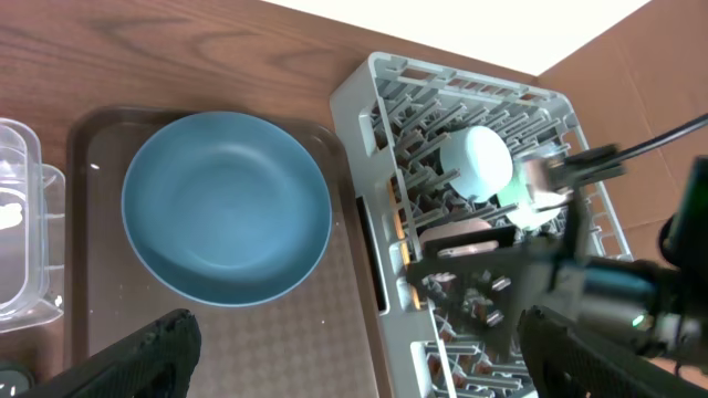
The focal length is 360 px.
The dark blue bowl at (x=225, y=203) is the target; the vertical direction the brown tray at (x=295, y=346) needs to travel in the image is up.
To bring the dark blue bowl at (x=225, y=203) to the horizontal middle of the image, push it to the right.
